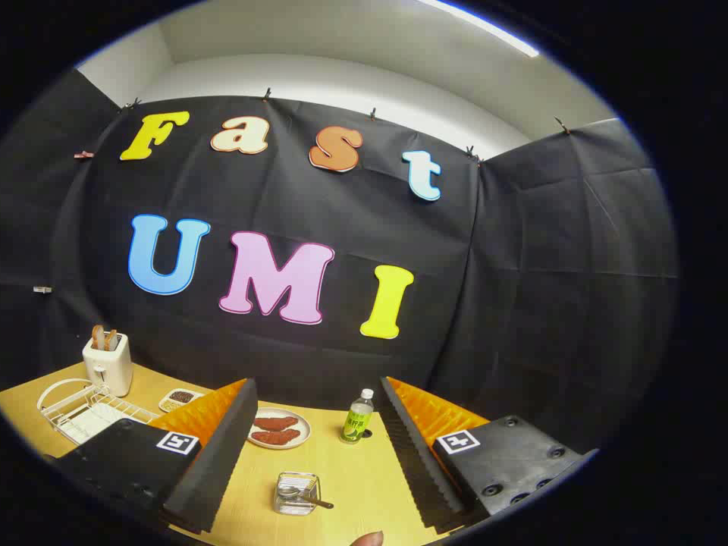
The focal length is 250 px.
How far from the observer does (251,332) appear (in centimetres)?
73.7

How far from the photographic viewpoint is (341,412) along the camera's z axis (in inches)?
27.17

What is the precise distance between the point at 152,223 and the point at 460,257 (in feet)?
4.012

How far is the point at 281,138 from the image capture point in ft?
2.573

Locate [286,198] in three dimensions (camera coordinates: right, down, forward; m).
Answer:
(-0.258, -0.298, 0.789)

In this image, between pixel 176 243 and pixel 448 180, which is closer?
pixel 176 243

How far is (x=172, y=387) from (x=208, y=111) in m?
1.262

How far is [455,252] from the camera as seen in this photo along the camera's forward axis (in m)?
1.008

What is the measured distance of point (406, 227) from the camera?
3.068 feet

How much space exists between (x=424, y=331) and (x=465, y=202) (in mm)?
684

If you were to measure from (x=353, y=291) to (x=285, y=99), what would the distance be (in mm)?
995

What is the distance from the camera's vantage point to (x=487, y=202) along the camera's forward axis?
3.368ft

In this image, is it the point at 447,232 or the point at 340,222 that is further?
the point at 447,232

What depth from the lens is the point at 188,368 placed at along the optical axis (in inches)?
25.62

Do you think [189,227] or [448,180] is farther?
[448,180]

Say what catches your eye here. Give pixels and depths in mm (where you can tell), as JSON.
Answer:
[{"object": "small basket", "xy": [296, 493]}, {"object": "bottle", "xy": [357, 417], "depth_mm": 517}, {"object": "toaster", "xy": [107, 364]}, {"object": "table", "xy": [354, 473]}, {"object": "rack", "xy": [85, 409]}]

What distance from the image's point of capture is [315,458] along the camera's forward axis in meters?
0.430

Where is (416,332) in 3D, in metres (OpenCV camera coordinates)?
(0.213, 0.263, 0.939)
